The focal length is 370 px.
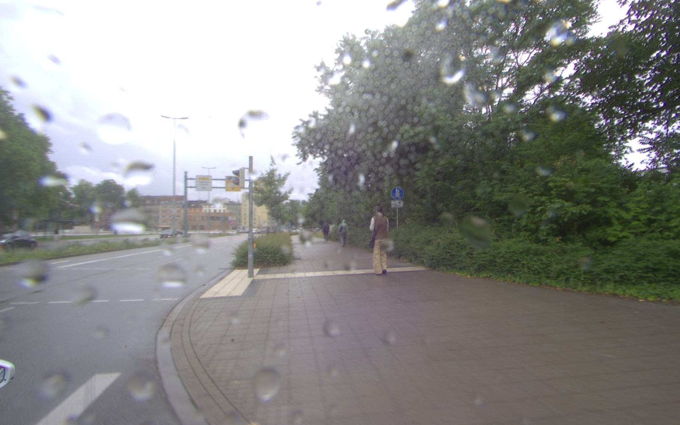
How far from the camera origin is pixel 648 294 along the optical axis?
6672mm

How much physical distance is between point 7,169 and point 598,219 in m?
50.8

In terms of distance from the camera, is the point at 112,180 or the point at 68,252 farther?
the point at 112,180

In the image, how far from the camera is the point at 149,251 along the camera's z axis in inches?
869

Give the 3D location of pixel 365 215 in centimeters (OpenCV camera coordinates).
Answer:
(163, 18, 2375)

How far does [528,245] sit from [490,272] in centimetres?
120

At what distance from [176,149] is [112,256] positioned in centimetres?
2217

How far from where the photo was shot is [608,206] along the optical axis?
8.25 metres

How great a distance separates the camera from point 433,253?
37.0ft

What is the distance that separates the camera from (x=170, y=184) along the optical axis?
137ft

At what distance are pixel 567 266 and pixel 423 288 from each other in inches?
118

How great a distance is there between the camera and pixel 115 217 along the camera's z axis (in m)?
75.1

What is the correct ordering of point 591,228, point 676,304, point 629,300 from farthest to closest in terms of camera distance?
1. point 591,228
2. point 629,300
3. point 676,304

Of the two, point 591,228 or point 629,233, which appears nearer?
point 629,233

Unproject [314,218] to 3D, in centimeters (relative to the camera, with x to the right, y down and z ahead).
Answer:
(-528, 116, 7722)

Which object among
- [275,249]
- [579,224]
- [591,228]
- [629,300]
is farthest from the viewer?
[275,249]

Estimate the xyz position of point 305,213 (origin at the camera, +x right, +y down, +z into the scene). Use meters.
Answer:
(-7.15, 0.19, 76.81)

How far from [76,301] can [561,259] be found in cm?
1001

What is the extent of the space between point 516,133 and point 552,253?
16.1 ft

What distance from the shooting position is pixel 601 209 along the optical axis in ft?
27.2

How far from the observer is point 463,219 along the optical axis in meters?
12.8

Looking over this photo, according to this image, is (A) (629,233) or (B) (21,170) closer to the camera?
(A) (629,233)

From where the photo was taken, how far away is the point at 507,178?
10.4 meters
